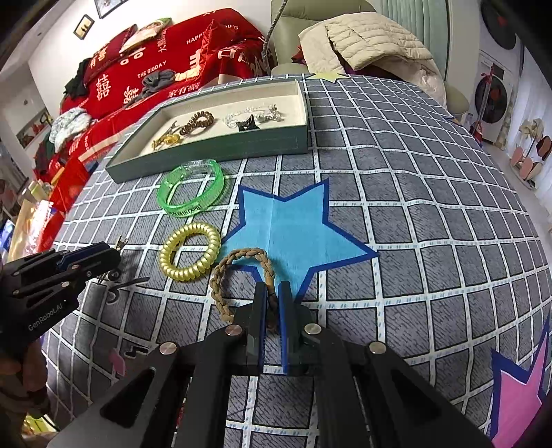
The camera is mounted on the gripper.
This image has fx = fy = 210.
### depth of the braid at (x=238, y=276)
15.0 cm

### From where the camera stands, is point (x=117, y=87) or the tablecloth at (x=397, y=193) closer?
The tablecloth at (x=397, y=193)

### Compare the depth of point (x=263, y=275) and point (x=347, y=326); which is closer to the camera?
Point (x=347, y=326)

### Which one is closer to the lens, point (x=347, y=107) or point (x=394, y=236), in this image?
Point (x=394, y=236)

### what is distance of point (x=408, y=288) to the camera
12.2 cm

